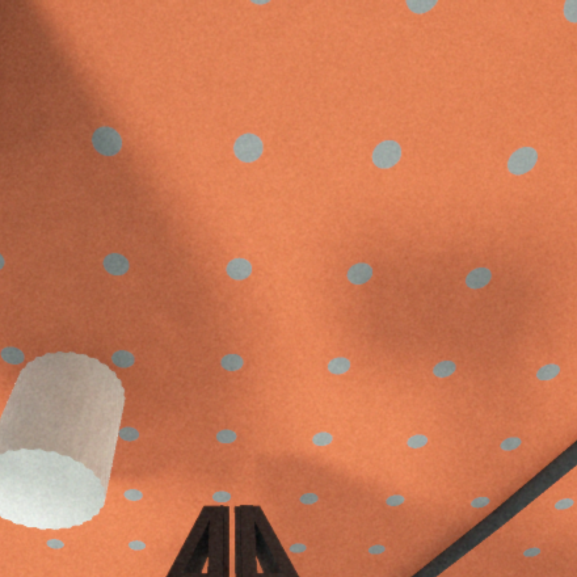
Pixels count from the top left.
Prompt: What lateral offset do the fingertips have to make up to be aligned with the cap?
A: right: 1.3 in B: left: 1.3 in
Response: B

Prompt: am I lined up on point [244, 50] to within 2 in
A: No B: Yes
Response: A

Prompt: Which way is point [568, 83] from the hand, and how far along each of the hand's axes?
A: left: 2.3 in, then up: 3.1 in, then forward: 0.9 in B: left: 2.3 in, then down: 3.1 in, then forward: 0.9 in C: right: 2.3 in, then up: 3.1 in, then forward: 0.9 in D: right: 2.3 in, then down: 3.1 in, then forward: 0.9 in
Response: C

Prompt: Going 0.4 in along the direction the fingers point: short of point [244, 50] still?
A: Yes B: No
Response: A

